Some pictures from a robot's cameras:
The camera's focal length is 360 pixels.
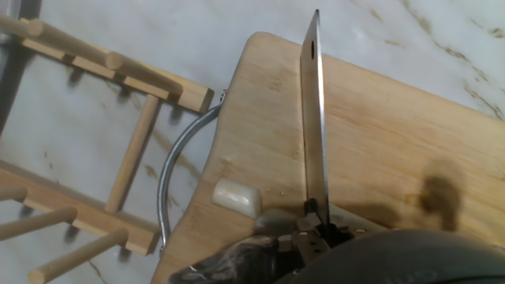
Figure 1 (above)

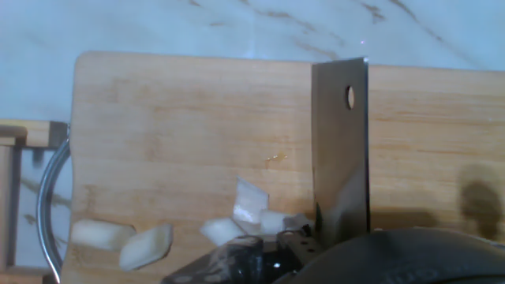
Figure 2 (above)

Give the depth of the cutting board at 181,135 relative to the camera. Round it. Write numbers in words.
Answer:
Ten inches
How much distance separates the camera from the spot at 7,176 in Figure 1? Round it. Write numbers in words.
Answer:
Eleven inches
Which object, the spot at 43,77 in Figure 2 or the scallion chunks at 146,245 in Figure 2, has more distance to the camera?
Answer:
The spot at 43,77 in Figure 2
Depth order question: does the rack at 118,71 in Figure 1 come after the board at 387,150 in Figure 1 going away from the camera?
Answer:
No
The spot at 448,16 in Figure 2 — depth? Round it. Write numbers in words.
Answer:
Eleven inches
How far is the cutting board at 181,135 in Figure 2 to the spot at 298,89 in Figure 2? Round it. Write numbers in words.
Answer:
Four inches
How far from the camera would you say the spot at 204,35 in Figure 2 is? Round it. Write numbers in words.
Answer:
Eleven inches
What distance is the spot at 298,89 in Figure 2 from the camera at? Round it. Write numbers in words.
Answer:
Ten inches
